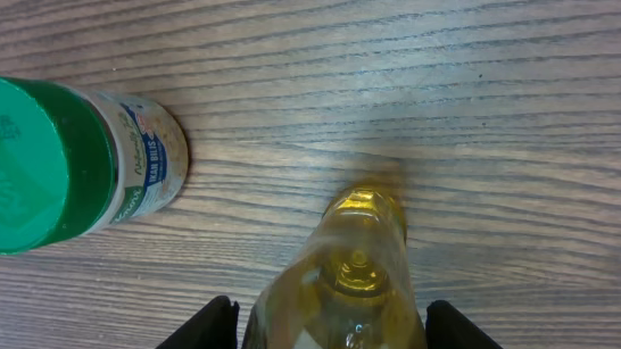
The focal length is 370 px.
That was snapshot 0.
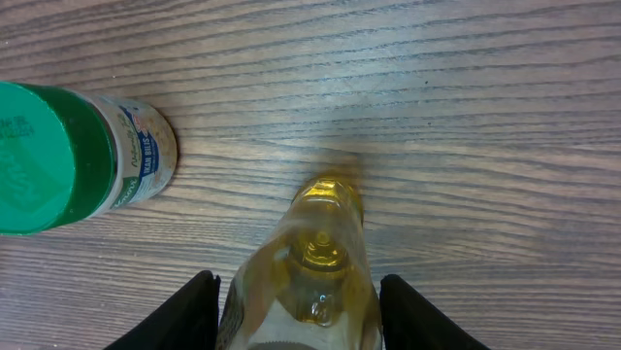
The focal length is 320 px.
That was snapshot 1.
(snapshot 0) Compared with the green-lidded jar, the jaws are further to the right in the image.
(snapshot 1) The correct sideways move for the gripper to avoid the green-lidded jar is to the right.
